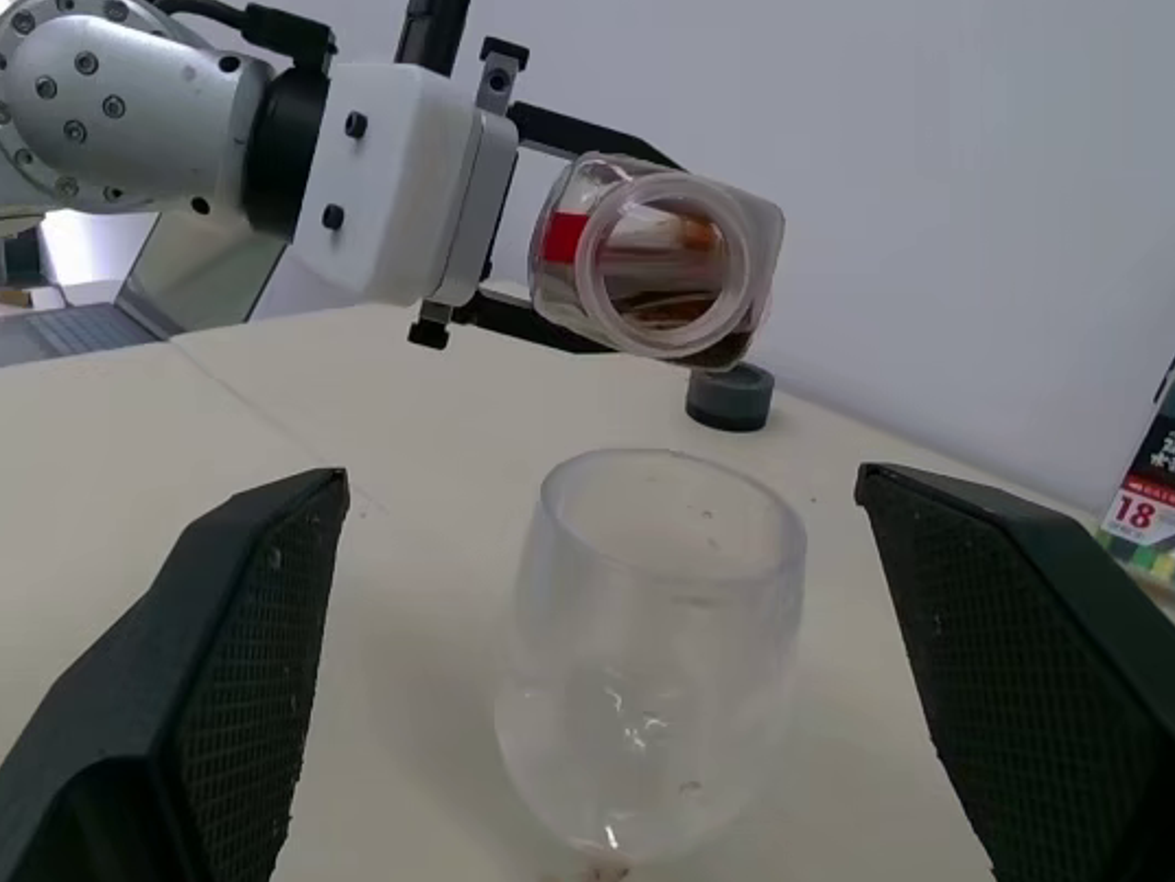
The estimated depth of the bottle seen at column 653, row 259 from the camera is 20 centimetres.
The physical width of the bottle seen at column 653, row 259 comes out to 6 centimetres.
